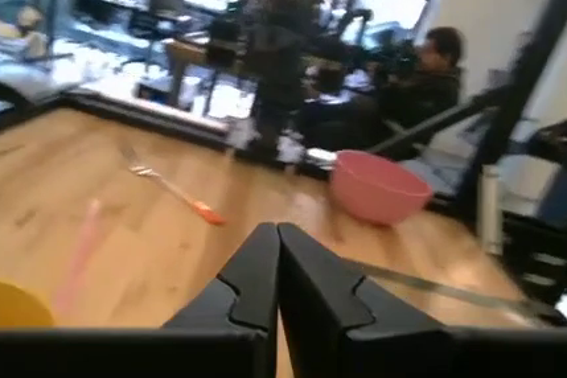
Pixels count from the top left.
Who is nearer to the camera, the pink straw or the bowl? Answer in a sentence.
The pink straw is closest.

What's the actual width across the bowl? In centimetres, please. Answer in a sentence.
It measures about 13.4 cm.

